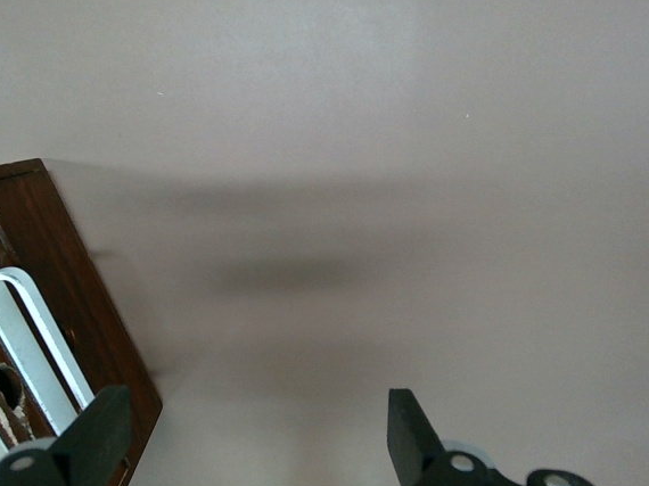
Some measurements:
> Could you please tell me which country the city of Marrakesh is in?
Morocco
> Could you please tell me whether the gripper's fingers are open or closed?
The gripper's fingers are open, with a wide gap between them.
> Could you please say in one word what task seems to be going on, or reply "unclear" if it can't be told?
Unclear
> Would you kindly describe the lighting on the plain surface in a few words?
Dim, with soft blurry shadows
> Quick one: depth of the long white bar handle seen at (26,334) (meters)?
Depth: 0.388 m.
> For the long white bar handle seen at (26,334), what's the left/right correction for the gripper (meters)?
About 0.218 m left, I think.
